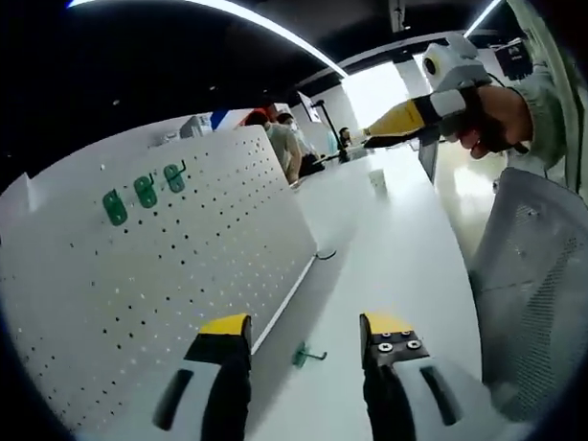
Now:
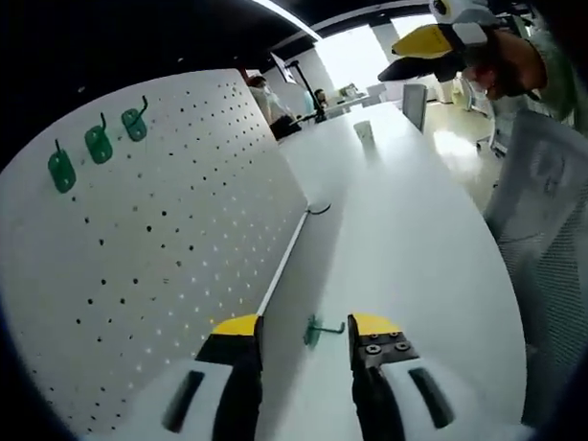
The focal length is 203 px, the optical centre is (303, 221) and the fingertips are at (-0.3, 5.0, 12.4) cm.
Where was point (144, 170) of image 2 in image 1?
[181, 216]
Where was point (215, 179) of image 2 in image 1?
[237, 226]
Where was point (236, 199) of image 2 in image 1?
[252, 243]
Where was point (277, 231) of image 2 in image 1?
[285, 271]
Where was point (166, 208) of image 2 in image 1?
[196, 248]
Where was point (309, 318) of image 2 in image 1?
[299, 345]
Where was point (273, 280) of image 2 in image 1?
[277, 312]
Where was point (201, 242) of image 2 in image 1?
[220, 276]
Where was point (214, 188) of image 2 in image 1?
[235, 234]
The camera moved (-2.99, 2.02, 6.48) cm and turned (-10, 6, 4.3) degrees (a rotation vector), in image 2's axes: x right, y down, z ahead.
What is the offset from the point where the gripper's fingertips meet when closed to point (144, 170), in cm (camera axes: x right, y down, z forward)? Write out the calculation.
In image 1: (181, 216)
Lens distortion: too large to triangulate
Depth by eye: about 16.2 cm
Right of the camera: about -17.1 cm
Down from the camera: about -5.5 cm
Offset = (right, down, depth) - fingertips = (-17.1, -5.5, 16.2) - (-0.3, 5.0, 12.4) = (-16.8, -10.5, 3.8) cm
Between the fingers? no
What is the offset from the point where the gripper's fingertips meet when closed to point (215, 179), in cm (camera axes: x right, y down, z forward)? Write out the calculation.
In image 1: (237, 226)
Lens distortion: too large to triangulate
Depth by eye: about 25.7 cm
Right of the camera: about -12.1 cm
Down from the camera: about -5.8 cm
Offset = (right, down, depth) - fingertips = (-12.1, -5.8, 25.7) - (-0.3, 5.0, 12.4) = (-11.8, -10.8, 13.3) cm
Between the fingers? no
